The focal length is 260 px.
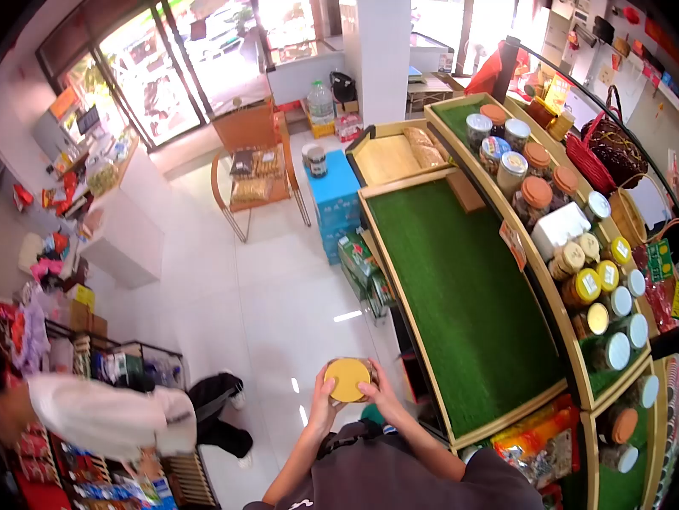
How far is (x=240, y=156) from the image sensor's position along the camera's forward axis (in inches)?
64.05

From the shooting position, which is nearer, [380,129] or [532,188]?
[532,188]

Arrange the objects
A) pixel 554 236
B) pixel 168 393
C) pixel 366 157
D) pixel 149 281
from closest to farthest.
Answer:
1. pixel 554 236
2. pixel 168 393
3. pixel 366 157
4. pixel 149 281

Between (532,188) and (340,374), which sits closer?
(340,374)

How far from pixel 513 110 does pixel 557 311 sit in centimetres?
84.6

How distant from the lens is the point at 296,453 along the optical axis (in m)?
0.395

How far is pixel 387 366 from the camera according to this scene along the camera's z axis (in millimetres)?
1493

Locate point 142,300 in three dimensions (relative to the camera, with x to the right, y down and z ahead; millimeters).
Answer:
(-1748, 373, 1799)

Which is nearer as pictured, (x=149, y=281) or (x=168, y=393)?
(x=168, y=393)

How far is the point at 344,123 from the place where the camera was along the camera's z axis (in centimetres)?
236.1

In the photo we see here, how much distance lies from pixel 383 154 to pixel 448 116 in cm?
70.9

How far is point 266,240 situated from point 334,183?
0.906 metres

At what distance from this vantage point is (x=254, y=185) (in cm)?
156.2

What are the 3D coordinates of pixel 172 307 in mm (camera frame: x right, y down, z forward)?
(-1372, 412, 1792)

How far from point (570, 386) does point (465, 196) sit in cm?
96.4

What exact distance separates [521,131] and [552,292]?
0.502m

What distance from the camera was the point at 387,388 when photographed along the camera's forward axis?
0.495 metres

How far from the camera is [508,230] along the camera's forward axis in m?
0.657

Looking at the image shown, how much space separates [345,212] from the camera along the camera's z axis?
1416 mm

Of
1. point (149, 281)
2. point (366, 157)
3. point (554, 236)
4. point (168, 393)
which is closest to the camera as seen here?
point (554, 236)

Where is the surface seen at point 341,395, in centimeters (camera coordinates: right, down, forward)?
(0.3, 27.1, 45.7)

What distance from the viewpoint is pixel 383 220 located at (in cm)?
119.9

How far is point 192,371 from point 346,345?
111.8 centimetres
